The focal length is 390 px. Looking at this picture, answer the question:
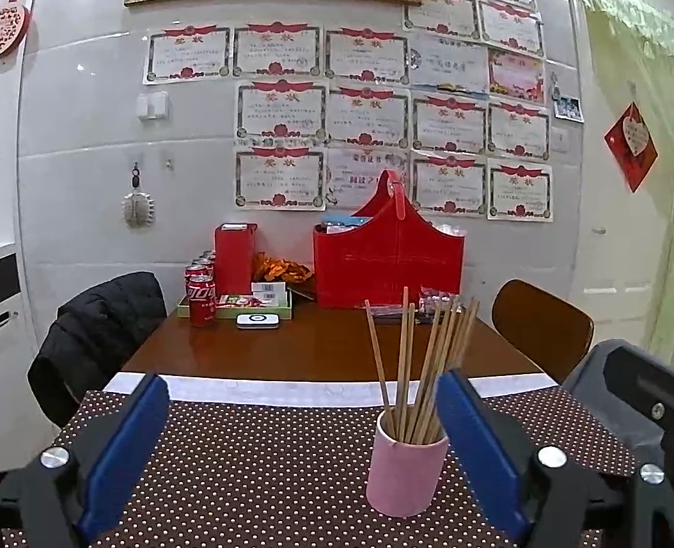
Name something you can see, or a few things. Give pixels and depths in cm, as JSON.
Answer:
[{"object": "green tray", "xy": [256, 305], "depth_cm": 99.9}, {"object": "pink cup", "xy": [404, 468], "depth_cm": 36.2}, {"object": "red box", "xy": [235, 256], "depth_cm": 106.3}, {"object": "brown dotted tablecloth", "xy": [266, 534], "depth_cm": 34.3}, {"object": "red basket", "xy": [387, 260], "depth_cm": 104.9}, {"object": "wooden chair", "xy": [541, 329], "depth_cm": 97.7}]

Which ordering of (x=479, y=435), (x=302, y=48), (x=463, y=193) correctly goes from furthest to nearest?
(x=463, y=193) → (x=302, y=48) → (x=479, y=435)

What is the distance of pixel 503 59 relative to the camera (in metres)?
1.139

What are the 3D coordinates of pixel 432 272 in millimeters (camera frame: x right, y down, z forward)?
(266, -5, 1074)

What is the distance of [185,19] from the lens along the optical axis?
0.997 meters

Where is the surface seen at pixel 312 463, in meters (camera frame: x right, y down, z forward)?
(-0.028, 0.245, 0.467)

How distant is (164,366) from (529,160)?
1.287 metres

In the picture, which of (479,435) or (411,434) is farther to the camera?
(411,434)

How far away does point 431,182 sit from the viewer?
1.218m

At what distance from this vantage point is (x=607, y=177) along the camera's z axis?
4.569 ft

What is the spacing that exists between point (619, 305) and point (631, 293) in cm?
10.5

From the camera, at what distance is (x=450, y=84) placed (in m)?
1.146

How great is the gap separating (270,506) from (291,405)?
21.8 cm

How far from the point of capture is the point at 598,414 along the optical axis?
0.619m

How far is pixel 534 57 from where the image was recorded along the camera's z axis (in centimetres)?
114.6

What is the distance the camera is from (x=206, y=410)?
1.836 ft

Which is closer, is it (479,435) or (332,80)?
(479,435)

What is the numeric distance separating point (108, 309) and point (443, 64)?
1.206 m
